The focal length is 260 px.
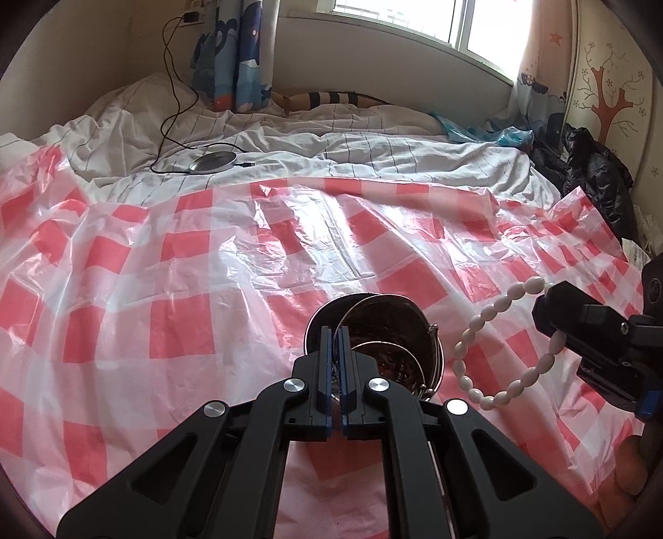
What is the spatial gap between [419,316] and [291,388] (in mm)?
134

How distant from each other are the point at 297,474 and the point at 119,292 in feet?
0.742

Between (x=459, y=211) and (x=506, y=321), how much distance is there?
0.224 metres

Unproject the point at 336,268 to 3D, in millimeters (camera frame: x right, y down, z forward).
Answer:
(8, -2, 273)

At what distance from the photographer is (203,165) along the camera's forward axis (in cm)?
43.8

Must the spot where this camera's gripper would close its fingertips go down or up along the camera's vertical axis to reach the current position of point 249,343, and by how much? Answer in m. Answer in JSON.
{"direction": "down", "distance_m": 0.021}

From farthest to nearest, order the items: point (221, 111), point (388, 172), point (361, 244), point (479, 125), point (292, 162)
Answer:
1. point (479, 125)
2. point (221, 111)
3. point (388, 172)
4. point (292, 162)
5. point (361, 244)

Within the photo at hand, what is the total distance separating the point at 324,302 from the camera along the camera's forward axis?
0.787 ft

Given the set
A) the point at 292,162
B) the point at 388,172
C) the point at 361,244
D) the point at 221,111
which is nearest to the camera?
the point at 361,244

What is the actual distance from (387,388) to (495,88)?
142.3cm

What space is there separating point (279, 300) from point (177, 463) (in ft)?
0.608

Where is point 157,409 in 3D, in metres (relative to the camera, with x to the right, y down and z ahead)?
(-0.124, 0.100, 0.132)

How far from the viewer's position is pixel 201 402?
0.476 feet

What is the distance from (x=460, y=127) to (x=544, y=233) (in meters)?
0.690

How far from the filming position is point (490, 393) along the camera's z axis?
168 mm

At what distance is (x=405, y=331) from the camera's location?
188 millimetres

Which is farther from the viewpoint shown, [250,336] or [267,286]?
[267,286]

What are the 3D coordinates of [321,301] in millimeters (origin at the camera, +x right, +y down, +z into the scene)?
(-8, 29, 240)

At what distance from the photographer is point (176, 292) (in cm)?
19.9

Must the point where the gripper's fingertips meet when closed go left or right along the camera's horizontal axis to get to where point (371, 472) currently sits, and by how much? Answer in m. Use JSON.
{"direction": "right", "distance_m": 0.028}

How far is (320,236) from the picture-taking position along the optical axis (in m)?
0.301

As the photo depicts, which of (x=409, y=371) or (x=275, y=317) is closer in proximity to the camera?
(x=409, y=371)

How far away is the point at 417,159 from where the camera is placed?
1.852 ft

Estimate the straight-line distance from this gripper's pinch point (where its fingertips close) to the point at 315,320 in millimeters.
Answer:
43

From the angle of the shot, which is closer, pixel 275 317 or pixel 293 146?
pixel 275 317

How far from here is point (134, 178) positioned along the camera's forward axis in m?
0.390

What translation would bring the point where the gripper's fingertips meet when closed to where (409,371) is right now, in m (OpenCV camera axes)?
(0.058, 0.038, 0.037)
